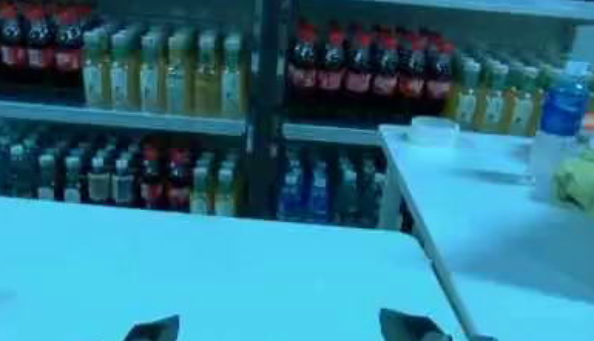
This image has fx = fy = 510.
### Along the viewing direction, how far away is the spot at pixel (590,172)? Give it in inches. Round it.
26 in

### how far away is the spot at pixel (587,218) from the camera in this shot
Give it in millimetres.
643 mm

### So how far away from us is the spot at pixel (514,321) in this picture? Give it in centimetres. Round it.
46 cm

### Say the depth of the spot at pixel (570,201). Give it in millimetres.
682 mm

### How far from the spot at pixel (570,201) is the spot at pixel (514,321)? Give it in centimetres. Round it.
29 cm

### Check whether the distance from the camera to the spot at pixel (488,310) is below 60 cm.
yes

